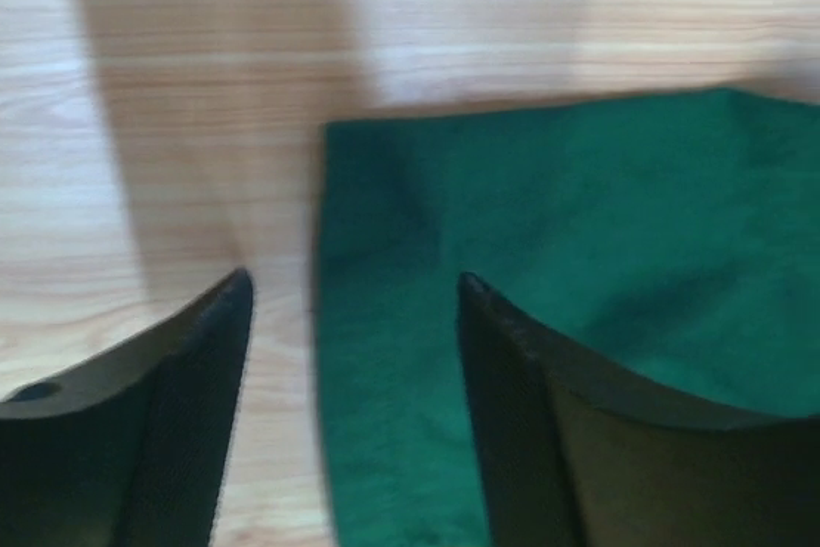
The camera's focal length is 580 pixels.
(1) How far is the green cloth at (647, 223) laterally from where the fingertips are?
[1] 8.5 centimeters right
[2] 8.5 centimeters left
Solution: 1
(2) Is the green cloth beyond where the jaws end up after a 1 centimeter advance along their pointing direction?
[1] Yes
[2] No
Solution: 1
